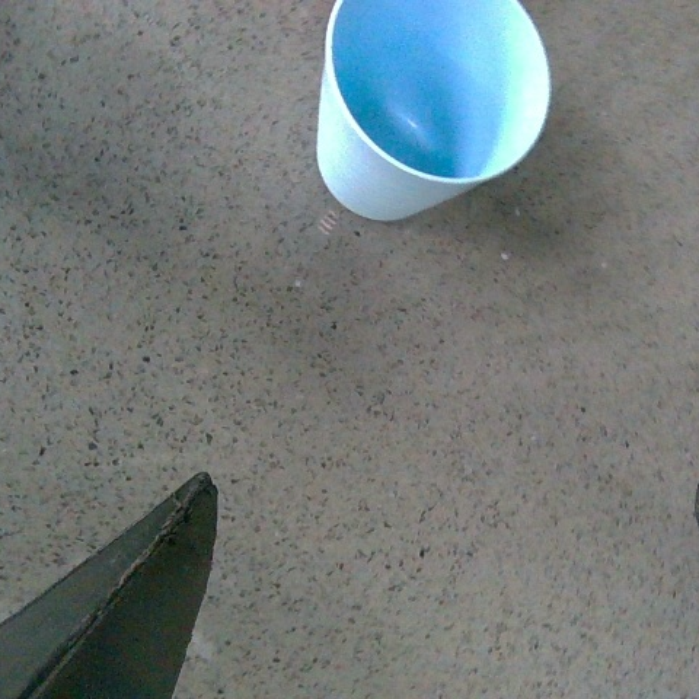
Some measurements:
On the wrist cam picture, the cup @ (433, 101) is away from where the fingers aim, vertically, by 4.0 centimeters up.
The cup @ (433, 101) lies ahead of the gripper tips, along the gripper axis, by 19.3 centimeters.
